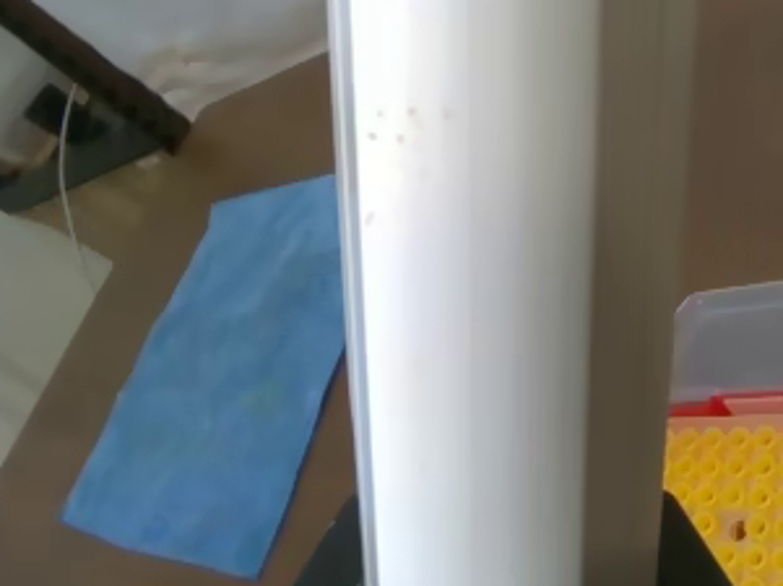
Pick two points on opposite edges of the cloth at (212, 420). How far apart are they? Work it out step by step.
Physical span ≈ 30.8 cm
Endpoints: (156, 556), (312, 180)
Span in the image = √((312 − 156)² + (556 − 180)²) = 407 px
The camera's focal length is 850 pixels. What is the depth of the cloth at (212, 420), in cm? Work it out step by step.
Distance = focal length × physical span ÷ span in the image = 850 × 30.8 ÷ 407 = 64.3 cm
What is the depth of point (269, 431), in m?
0.56
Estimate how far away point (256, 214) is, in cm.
75.6
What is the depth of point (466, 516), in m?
0.07
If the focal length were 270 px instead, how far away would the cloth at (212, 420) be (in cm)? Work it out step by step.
Distance = focal length × physical span ÷ span in the image = 270 × 30.8 ÷ 407 = 20.4 cm
